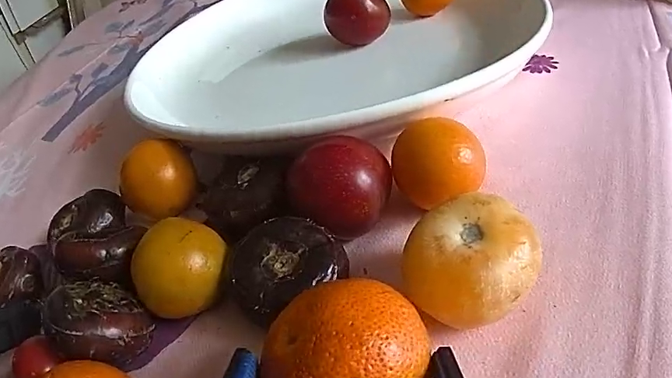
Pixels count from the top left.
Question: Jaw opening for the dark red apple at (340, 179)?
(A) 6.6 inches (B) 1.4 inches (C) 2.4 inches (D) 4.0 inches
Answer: (B) 1.4 inches

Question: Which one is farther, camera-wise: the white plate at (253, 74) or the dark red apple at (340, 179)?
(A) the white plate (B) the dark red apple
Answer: (A) the white plate

